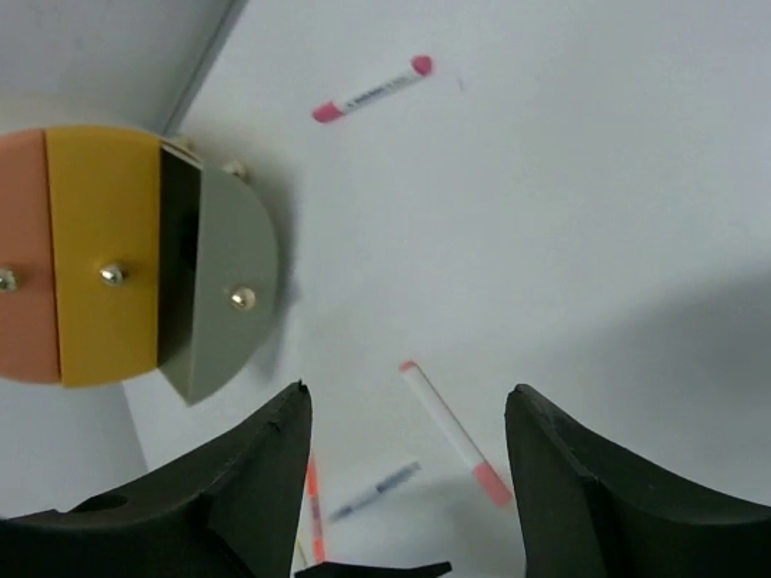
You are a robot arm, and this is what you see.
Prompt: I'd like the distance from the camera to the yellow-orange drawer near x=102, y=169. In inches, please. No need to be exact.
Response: That's 17 inches.

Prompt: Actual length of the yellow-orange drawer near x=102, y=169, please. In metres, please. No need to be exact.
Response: Looks like 0.22 metres.

